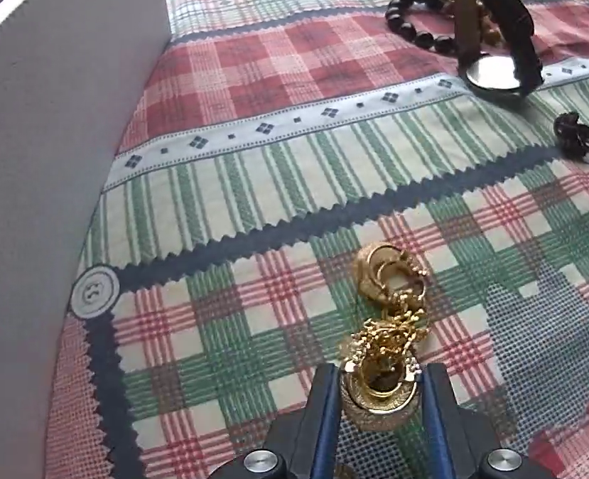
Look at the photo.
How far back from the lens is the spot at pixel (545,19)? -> Approximately 27.2 centimeters.
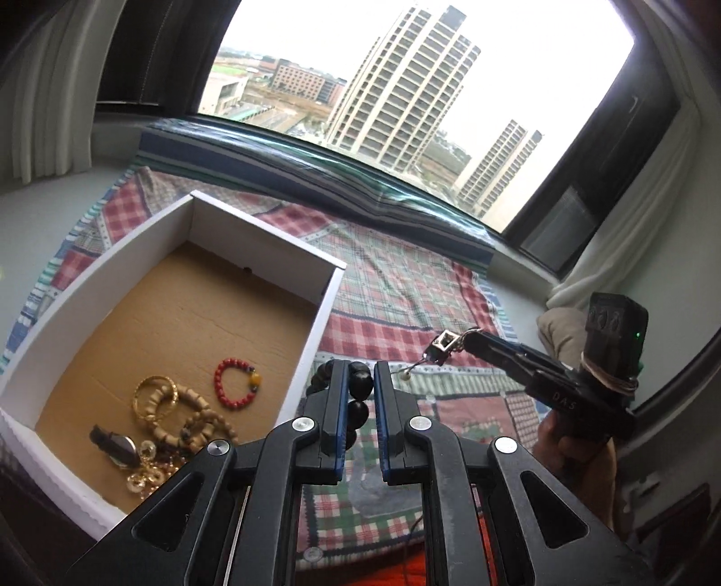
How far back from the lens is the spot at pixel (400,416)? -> Approximately 8.4 centimeters.
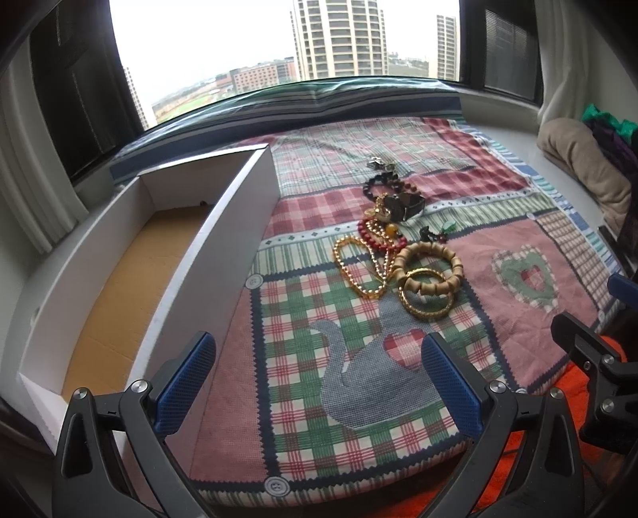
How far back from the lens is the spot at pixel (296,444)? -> Approximately 17.0 centimeters.
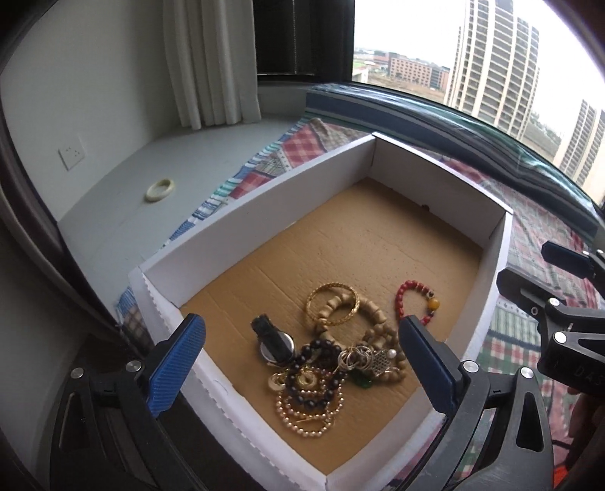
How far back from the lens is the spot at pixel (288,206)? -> Approximately 34.5 centimeters.
